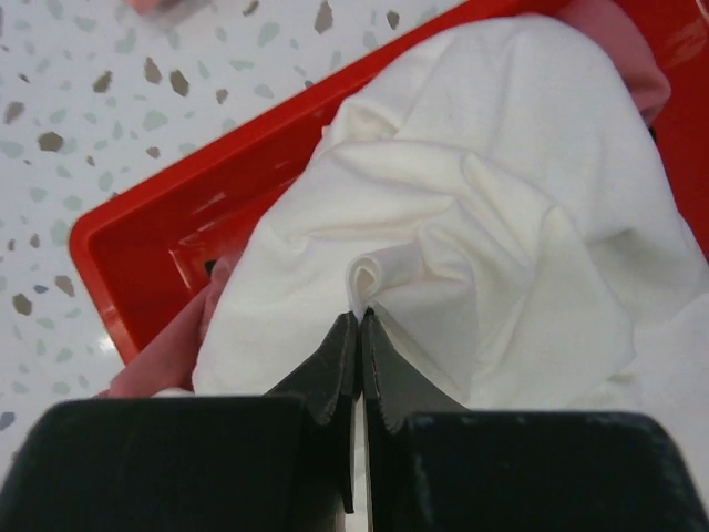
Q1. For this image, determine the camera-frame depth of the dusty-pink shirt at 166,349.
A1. The z-distance from the camera to the dusty-pink shirt at 166,349 is 22 cm.

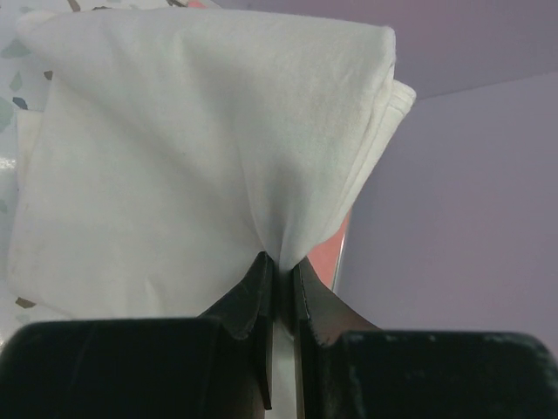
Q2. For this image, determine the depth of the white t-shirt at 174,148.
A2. The z-distance from the camera to the white t-shirt at 174,148 is 17 cm.

